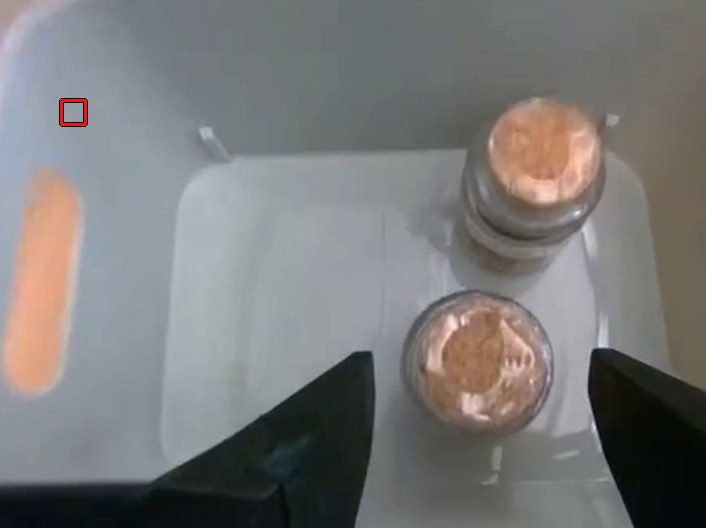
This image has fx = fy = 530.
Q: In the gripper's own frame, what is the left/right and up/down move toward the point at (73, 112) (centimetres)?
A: Left 10.6 centimetres, up 5.1 centimetres
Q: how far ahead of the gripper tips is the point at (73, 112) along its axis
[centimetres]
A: 5.2 centimetres
